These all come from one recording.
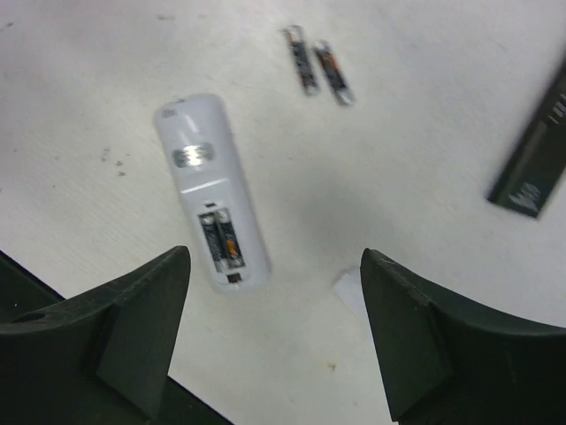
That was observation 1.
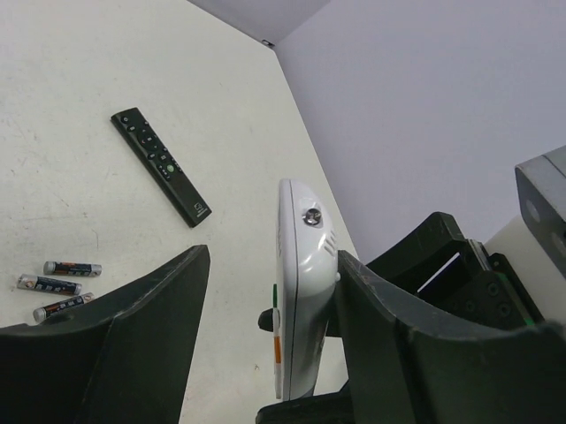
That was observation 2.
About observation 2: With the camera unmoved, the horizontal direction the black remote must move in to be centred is right.
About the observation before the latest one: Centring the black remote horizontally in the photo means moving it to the left.
